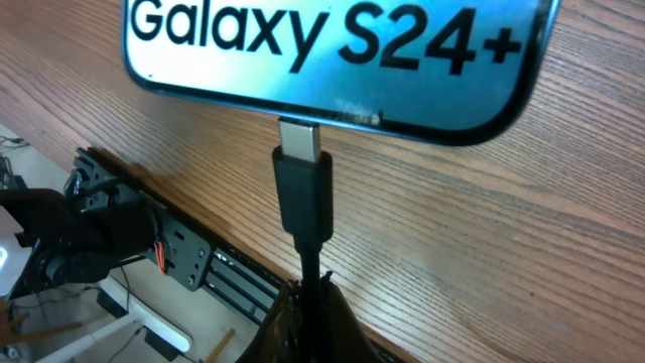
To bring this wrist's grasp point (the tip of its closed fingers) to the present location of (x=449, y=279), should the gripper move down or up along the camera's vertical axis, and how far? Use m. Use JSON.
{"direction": "down", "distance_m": 0.055}

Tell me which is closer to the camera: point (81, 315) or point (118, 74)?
point (118, 74)

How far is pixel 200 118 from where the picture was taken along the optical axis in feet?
1.230

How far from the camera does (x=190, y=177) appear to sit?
39.1 cm

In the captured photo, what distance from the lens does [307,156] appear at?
72 mm

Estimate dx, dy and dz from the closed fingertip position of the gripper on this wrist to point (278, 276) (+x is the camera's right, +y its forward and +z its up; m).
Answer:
(-0.045, 0.265, -0.072)

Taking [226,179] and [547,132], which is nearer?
[547,132]

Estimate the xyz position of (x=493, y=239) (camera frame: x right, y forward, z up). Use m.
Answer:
(0.147, 0.274, -0.050)

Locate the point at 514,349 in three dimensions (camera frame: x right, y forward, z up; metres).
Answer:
(0.168, 0.278, -0.146)

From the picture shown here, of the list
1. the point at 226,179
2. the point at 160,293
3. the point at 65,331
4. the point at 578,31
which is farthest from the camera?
the point at 65,331

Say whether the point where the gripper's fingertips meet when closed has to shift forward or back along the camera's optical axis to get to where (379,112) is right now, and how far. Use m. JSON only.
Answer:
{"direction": "back", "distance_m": 0.043}

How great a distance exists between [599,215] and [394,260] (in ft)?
0.532

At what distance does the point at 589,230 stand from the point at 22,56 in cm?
72.9

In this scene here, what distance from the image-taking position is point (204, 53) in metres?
0.062

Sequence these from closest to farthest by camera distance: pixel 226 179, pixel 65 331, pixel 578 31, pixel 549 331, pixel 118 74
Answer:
1. pixel 578 31
2. pixel 549 331
3. pixel 226 179
4. pixel 118 74
5. pixel 65 331

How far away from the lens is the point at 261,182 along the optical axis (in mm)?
354

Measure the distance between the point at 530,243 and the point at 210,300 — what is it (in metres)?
1.539

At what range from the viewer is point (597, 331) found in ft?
0.833

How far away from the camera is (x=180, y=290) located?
5.264ft

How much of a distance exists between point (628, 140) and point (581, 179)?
3.9cm

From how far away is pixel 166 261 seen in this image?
385 mm

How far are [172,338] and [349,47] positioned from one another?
6.309 feet

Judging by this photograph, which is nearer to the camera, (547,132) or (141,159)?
(547,132)

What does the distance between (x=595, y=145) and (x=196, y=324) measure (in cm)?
173.9

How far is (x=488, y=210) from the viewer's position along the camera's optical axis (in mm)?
273

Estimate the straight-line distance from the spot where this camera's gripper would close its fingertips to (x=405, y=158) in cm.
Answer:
22.0

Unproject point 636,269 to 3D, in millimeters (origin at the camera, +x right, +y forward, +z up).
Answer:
(234, 240, -66)
